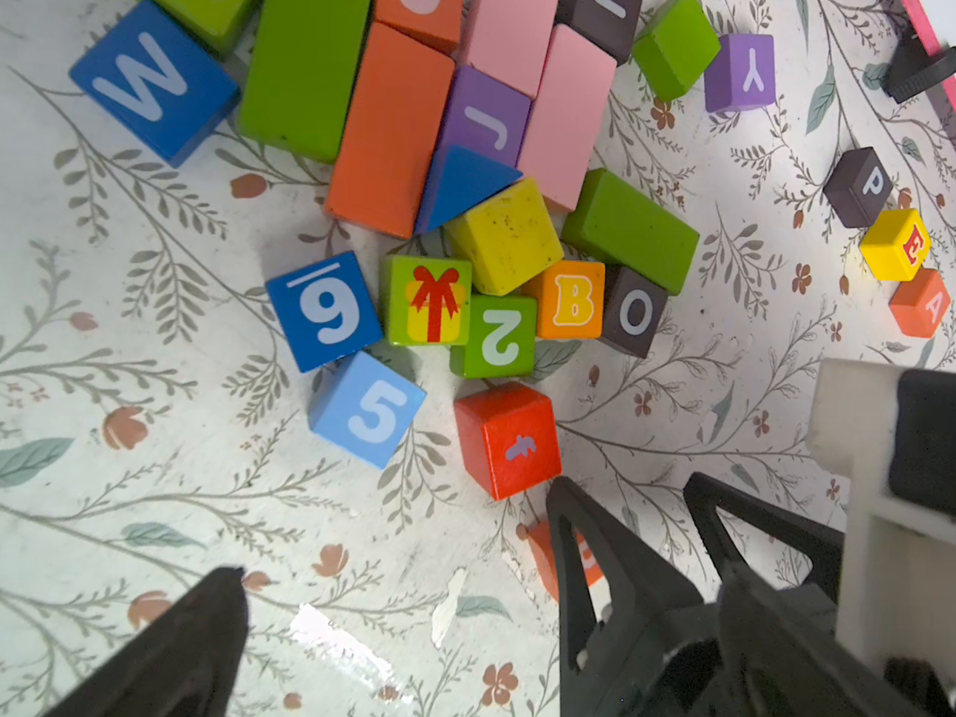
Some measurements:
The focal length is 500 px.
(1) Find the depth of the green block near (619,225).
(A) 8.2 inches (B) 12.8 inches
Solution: (A)
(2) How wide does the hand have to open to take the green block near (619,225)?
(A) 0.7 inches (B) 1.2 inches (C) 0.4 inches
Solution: (B)
